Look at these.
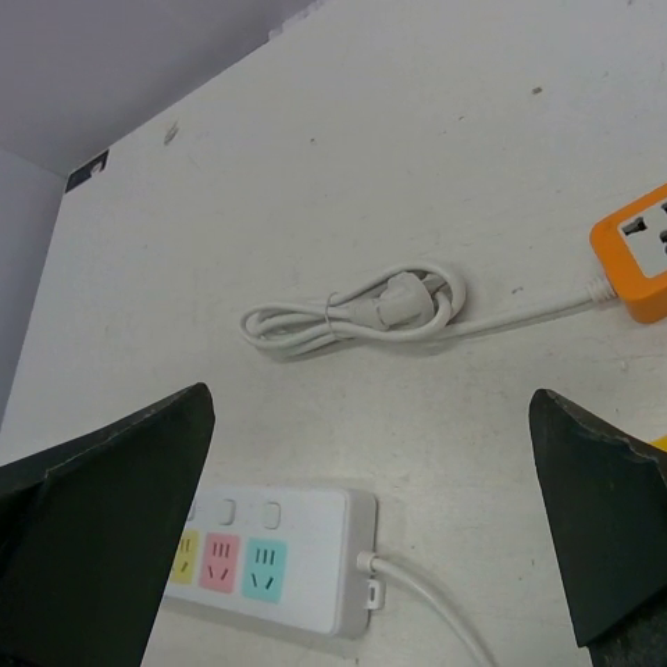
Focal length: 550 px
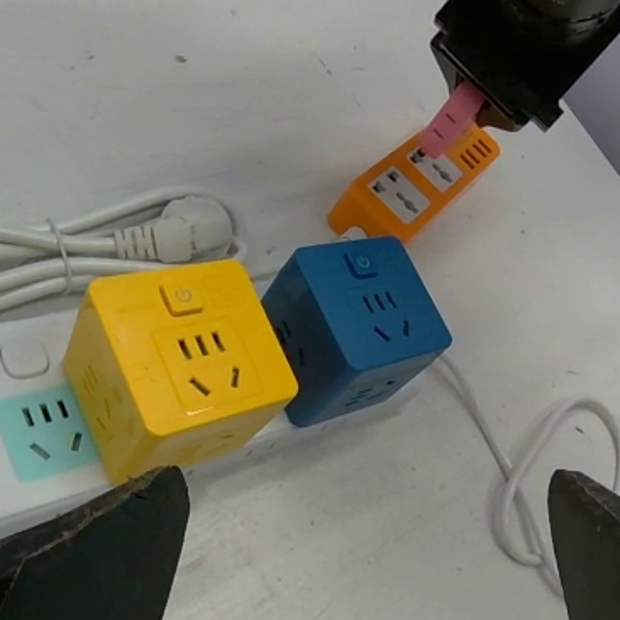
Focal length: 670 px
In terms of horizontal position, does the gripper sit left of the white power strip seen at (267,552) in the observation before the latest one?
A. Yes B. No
B

